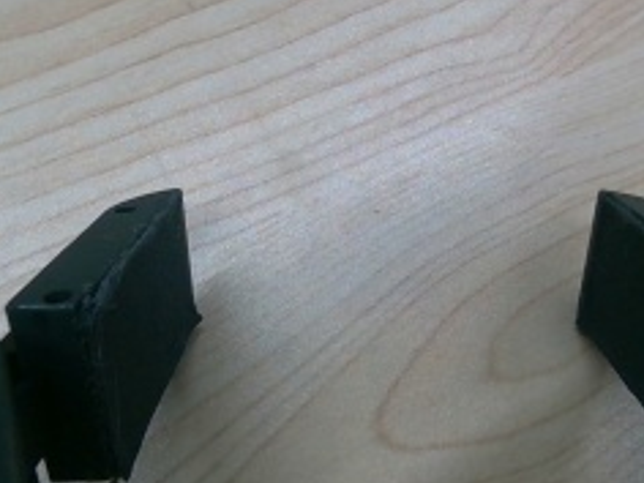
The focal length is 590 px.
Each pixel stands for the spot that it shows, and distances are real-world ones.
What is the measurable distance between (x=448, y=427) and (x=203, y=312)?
47 millimetres

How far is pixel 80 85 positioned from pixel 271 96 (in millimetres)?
41

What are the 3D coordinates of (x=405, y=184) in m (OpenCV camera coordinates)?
(0.017, -0.011, 0.118)

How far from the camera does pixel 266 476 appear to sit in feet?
0.311

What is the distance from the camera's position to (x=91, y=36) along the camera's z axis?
13.6 centimetres

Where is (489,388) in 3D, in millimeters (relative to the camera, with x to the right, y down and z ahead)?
(29, 25, 100)

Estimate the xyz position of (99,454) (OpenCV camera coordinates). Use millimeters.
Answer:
(-27, 26, 73)

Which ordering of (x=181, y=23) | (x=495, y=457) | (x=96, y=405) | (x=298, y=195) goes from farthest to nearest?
(x=181, y=23), (x=298, y=195), (x=495, y=457), (x=96, y=405)

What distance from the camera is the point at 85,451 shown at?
0.073 metres

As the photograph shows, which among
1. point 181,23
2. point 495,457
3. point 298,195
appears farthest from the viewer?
point 181,23

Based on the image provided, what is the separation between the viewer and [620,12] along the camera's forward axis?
0.138 meters

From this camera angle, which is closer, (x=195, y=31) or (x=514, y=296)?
(x=514, y=296)

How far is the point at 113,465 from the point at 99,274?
0.024 metres

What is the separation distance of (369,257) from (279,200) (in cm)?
2.1

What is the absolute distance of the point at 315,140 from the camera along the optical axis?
0.123 meters

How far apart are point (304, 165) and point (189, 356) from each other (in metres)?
0.044

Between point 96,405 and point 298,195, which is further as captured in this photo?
point 298,195

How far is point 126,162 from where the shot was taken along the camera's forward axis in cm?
12.2

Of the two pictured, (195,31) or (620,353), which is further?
(195,31)

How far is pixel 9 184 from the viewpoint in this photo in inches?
4.72

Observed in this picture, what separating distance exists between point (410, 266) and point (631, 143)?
0.056 meters

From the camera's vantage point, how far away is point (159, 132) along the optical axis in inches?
4.91

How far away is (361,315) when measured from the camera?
0.107m
